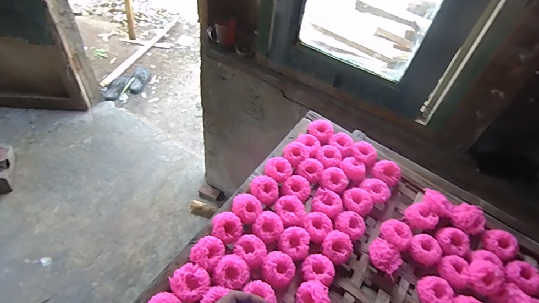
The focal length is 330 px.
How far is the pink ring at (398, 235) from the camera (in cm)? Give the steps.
Endpoints: (382, 223), (410, 244)
True size: about 6.3 cm
Size in the image = sqrt((410 - 382)^2 + (244 - 223)^2) = 35 px
Distance = focal length * true size / size in the image = 330 * 6.3 / 35 = 59.4 cm
